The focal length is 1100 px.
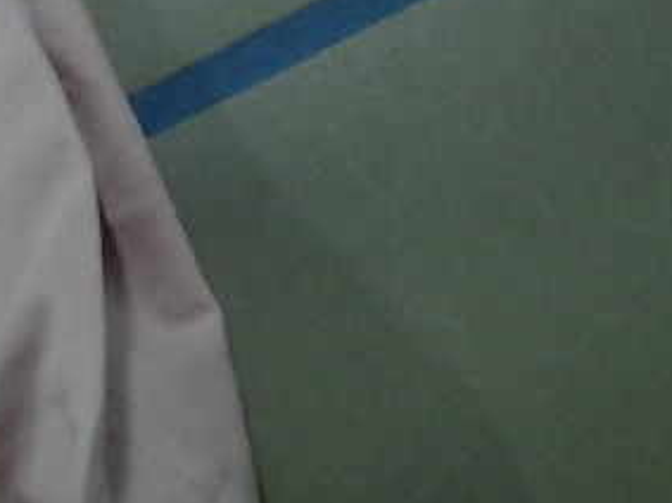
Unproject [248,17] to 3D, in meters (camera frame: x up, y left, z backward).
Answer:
(0.045, 0.017, -0.211)

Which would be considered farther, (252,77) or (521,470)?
(252,77)

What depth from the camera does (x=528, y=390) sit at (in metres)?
0.189

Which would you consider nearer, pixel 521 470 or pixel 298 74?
pixel 521 470

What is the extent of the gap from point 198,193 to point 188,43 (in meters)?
0.031

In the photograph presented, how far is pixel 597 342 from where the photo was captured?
19.0cm

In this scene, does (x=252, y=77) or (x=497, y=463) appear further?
(x=252, y=77)

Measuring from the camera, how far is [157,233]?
19.7 centimetres

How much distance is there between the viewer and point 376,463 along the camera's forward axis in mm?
188

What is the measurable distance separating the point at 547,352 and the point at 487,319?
11mm

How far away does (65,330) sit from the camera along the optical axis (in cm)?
18.8

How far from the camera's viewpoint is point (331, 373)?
0.630 feet

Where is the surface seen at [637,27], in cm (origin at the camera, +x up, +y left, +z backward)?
(4.0, -5.3, -20.3)

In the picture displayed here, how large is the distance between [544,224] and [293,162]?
0.149 feet

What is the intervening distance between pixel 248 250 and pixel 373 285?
2.4cm

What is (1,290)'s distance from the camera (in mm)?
192

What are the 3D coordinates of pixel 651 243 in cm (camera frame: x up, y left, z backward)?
(0.2, -5.3, -19.3)

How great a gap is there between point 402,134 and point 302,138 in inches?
0.71

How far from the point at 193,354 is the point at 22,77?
0.063 metres

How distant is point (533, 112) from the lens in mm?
201

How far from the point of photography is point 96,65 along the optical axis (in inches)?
8.07
